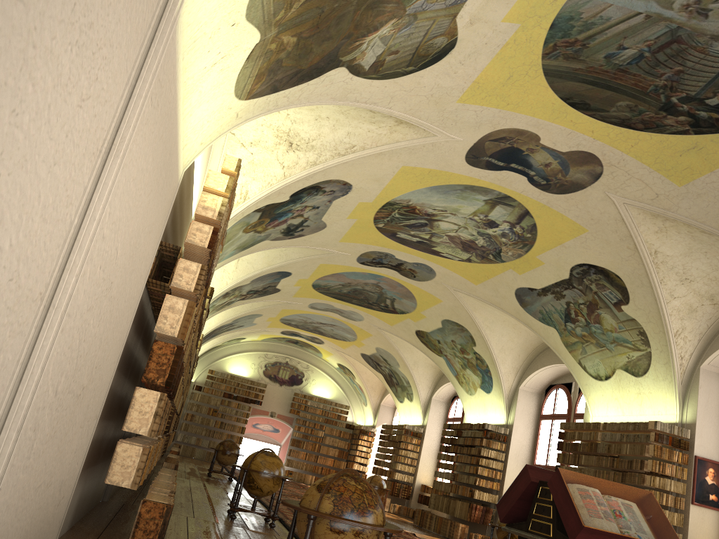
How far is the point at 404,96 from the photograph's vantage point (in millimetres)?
9411

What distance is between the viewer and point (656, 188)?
35.9 feet

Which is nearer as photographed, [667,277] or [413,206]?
[667,277]

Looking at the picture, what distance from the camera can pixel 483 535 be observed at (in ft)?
66.8

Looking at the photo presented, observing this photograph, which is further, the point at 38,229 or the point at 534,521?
the point at 534,521

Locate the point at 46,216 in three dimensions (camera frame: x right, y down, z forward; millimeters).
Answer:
(-1545, -323, 3075)

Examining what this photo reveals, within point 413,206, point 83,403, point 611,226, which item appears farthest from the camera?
point 413,206

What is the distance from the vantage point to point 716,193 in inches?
407

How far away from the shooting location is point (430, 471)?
27.7 m

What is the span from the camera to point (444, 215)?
14639 mm

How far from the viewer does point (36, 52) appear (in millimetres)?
2371

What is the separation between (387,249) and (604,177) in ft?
24.3

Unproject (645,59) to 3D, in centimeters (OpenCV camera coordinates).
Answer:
(386, -301, 841)

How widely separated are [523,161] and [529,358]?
10.7 metres

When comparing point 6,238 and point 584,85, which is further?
point 584,85

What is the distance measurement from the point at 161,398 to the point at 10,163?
496 centimetres

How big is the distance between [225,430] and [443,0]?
31615mm

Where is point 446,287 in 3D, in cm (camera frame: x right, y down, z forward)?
(268, 17, 1922)

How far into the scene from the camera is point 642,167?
1065 centimetres

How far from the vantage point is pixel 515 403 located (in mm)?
21058

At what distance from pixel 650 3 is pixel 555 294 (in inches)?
365

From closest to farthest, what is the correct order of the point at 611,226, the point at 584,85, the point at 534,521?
the point at 534,521
the point at 584,85
the point at 611,226

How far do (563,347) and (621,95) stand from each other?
9314mm
